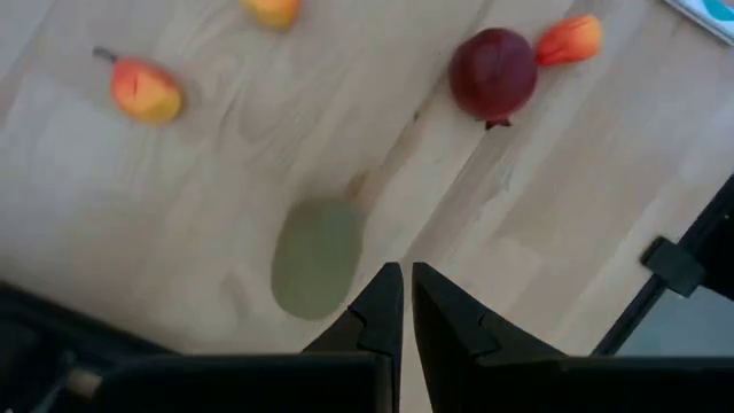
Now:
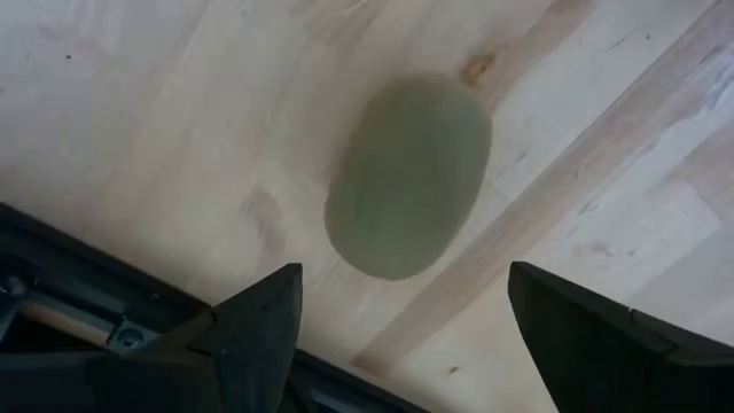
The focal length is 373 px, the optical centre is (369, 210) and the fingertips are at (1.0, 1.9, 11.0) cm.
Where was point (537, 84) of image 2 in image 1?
[396, 188]
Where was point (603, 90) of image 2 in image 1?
[438, 186]
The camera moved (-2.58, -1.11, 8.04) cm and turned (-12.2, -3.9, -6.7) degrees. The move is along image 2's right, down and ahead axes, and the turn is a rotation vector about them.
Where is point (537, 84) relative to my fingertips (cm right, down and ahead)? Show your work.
Same point in image 1: (396, 188)
Lens distortion: small
With the camera's turn undone = (396, 188) rotated by (12.2, 3.9, 6.7) degrees = (430, 111)
Disparity in x = 430 - 537 = -107 px
Pixels from centre = 430 - 369 = 61 px
Depth = (focal length · move right - pixels from centre · move ahead) / disparity = (373 · (-2.58) - 61 · 8.04) / (-107) = (-962.34 - 490.44) / (-107) = -1452.78 / (-107) = 13.6 cm
Right of the camera = (x - centre x) · depth / focal length = (537 - 369) · 13.6 / 373 = 6.1 cm
Down from the camera = (y - centre y) · depth / focal length = (84 - 210) · 13.6 / 373 = -4.6 cm
Offset = (right, down, depth) - fingertips = (6.1, -4.6, 13.6) - (1.0, 1.9, 11.0) = (5.1, -6.5, 2.6) cm
Is that point where the fingertips would close? no
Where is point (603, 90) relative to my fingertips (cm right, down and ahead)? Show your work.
Same point in image 1: (438, 186)
Lens distortion: small
With the camera's turn undone = (438, 186) rotated by (12.2, 3.9, 6.7) degrees = (475, 113)
Disparity in x = 475 - 603 = -128 px
Pixels from centre = 475 - 369 = 106 px
Depth = (focal length · move right - pixels from centre · move ahead) / disparity = (373 · (-2.58) - 106 · 8.04) / (-128) = (-962.34 - 852.24) / (-128) = -1814.58 / (-128) = 14.2 cm
Right of the camera ≈ 9.1 cm
Down from the camera ≈ -4.6 cm
Offset = (right, down, depth) - fingertips = (9.1, -4.6, 14.2) - (1.0, 1.9, 11.0) = (8.1, -6.5, 3.2) cm
Is that point where the fingertips would close? no
